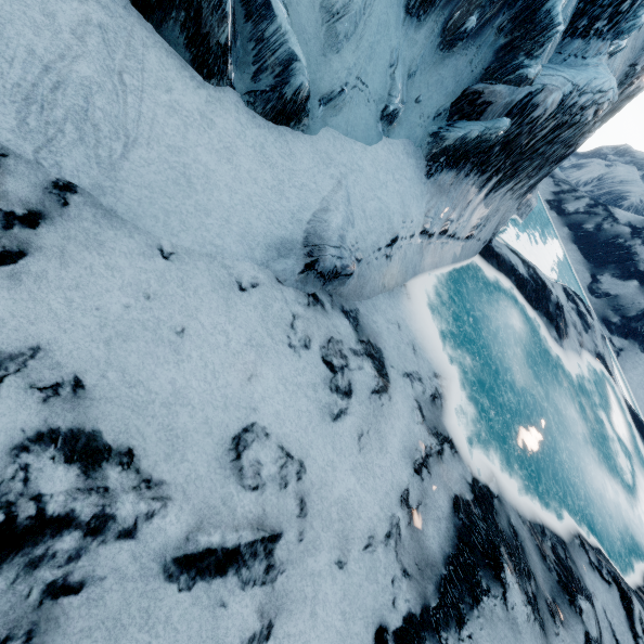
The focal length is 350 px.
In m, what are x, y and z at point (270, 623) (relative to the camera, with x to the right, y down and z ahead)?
(-0.62, 3.65, 4.26)

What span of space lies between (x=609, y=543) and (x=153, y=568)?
55.5 ft

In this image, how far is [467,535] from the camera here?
7.06m

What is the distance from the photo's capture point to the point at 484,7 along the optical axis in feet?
24.9

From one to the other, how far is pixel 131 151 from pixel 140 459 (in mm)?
4104

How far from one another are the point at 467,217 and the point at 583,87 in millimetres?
4437

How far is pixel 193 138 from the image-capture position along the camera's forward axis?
5.45 m

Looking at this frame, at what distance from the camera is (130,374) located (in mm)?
4231

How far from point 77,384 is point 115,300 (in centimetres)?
111

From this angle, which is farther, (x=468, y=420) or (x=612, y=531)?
(x=612, y=531)

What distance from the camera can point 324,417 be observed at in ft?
19.2

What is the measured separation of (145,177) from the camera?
5.00m

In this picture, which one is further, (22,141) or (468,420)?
(468,420)

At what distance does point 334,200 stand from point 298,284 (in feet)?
7.18

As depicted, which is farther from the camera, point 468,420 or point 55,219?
point 468,420

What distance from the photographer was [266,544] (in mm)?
4490

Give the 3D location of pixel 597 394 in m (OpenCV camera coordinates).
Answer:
(15.61, 4.06, 19.31)

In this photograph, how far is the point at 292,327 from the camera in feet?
19.9

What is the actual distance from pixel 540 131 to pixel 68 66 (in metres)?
11.4

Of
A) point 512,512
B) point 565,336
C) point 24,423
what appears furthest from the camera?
point 565,336

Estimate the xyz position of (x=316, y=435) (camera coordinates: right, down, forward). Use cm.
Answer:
(-9, 182, 563)

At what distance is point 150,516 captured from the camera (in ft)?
12.4

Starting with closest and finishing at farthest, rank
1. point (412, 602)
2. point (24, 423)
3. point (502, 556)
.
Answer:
point (24, 423) → point (412, 602) → point (502, 556)
